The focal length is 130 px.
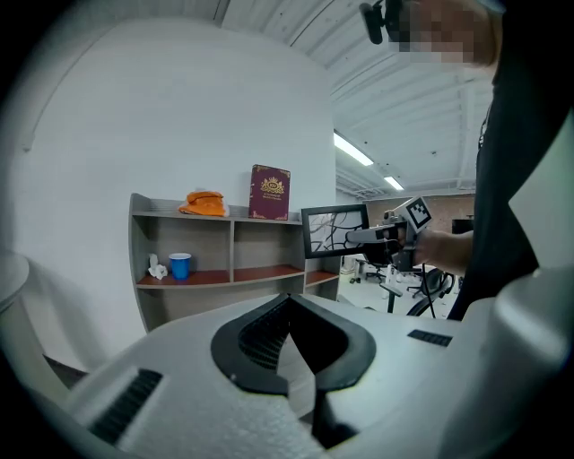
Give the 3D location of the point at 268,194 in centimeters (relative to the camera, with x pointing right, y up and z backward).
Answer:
(-7.5, 13.7, -54.2)

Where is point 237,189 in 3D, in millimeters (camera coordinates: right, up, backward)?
(-211, 161, -544)

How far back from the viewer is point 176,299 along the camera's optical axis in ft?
1.359

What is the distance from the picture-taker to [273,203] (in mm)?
549

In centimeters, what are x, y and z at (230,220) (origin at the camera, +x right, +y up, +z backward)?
(-17.8, 2.1, -41.2)

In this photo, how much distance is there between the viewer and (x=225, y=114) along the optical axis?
0.490m

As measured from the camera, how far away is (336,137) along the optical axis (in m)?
1.655

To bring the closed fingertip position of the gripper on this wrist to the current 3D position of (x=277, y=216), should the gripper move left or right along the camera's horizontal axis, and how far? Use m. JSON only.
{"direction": "left", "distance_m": 0.047}

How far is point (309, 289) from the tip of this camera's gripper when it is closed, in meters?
0.729

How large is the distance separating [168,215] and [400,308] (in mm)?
2890

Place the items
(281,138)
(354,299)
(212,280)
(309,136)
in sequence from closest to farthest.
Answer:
(212,280) < (281,138) < (309,136) < (354,299)

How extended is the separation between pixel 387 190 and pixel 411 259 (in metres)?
6.107

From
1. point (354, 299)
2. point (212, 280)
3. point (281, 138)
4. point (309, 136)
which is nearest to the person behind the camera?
point (212, 280)

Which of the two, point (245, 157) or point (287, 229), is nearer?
point (245, 157)

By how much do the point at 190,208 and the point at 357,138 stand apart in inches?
119.65

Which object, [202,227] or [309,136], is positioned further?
[309,136]

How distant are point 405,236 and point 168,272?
2.386ft

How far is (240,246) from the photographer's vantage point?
22.00 inches

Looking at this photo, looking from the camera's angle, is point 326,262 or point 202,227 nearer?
point 202,227

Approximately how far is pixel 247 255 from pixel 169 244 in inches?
12.48

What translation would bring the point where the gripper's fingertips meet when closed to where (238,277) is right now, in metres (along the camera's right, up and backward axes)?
(-0.186, -0.129, -0.351)

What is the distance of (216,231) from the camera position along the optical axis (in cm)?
50.7

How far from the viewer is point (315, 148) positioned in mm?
781

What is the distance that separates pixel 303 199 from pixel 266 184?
26.1 centimetres

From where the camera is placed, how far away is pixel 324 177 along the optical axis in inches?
32.32

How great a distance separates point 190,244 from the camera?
0.454 metres

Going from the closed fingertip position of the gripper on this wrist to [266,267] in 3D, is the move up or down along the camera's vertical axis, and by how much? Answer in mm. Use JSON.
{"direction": "down", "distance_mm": 133}
